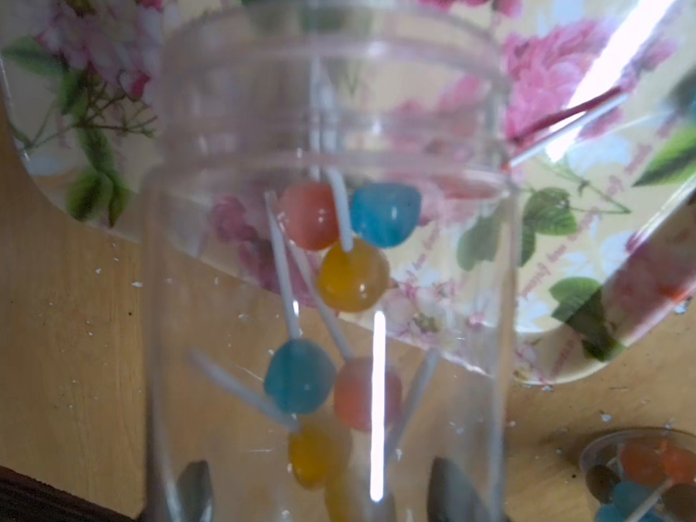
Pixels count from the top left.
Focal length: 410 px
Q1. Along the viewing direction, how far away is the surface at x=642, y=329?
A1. 5.3 inches.

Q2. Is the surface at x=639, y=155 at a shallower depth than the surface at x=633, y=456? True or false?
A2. True.

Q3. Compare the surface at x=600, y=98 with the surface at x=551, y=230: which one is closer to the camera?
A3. The surface at x=600, y=98.

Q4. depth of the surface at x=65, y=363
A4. 9.3 inches.

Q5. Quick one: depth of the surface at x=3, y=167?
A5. 5.9 inches.

